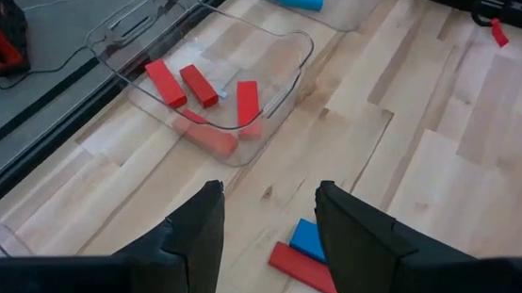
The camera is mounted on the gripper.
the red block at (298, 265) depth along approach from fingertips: 155 mm
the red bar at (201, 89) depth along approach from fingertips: 344 mm
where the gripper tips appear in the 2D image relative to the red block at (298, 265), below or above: above
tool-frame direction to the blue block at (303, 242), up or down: down
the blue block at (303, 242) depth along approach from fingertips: 162 mm
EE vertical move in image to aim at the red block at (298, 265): down
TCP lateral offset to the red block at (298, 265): right: 46 mm
